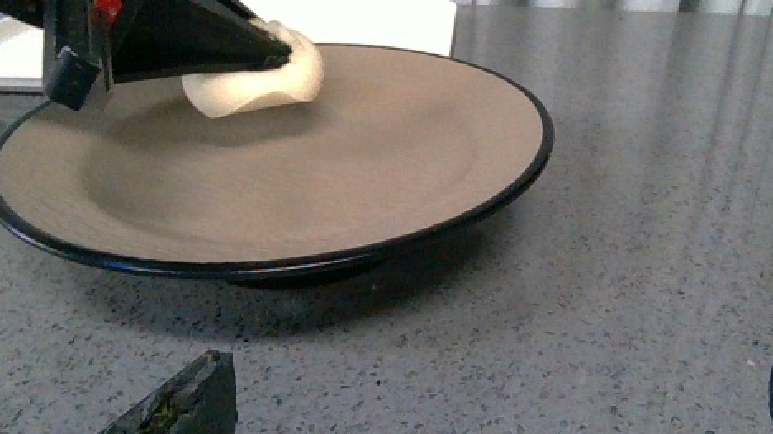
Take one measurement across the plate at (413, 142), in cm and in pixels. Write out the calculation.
Actual span ≈ 20.1 cm
Edges: (2, 221), (549, 117)
Span in the image = √((549 - 2)² + (221 - 117)²) = 557 px
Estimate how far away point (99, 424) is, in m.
0.195
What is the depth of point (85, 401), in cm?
20.3
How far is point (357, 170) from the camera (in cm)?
30.4
